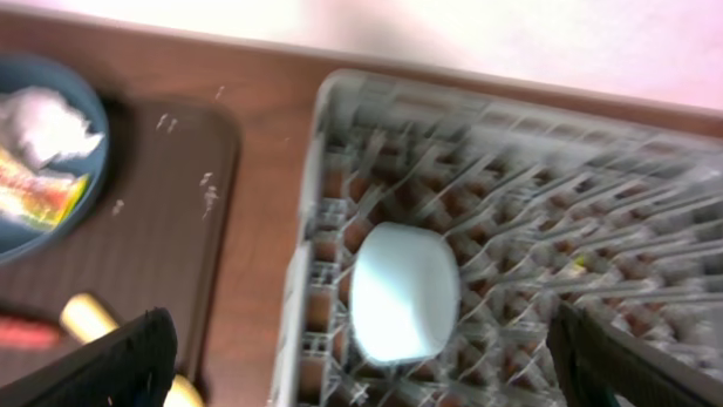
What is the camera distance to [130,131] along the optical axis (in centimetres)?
39.6

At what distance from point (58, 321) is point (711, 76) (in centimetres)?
78.3

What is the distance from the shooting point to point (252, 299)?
374 millimetres

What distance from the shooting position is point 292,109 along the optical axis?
443 millimetres

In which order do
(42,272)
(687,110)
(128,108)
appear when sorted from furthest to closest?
(687,110) > (128,108) > (42,272)

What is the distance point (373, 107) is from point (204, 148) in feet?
0.611

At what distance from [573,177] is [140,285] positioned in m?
0.463

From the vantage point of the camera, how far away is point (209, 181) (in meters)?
0.397

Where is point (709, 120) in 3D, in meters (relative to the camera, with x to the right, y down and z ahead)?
(0.513, -0.123, 0.563)

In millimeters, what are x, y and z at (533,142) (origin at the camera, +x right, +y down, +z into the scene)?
(192, -68, 424)

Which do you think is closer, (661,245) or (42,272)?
(42,272)

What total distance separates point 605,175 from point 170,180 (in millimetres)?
504

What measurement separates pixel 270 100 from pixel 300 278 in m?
0.239

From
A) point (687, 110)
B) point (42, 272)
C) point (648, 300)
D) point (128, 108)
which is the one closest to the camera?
point (42, 272)

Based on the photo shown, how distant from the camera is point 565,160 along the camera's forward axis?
17.66 inches

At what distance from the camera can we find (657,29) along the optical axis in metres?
0.416

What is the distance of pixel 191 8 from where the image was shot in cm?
40.9

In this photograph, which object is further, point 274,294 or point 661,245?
point 661,245

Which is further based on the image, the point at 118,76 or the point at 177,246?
the point at 118,76

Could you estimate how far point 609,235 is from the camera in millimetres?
451

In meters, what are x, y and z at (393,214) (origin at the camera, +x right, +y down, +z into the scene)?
(0.034, 0.011, 0.414)

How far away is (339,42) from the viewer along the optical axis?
1.485 ft

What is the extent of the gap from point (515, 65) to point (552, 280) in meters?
0.267
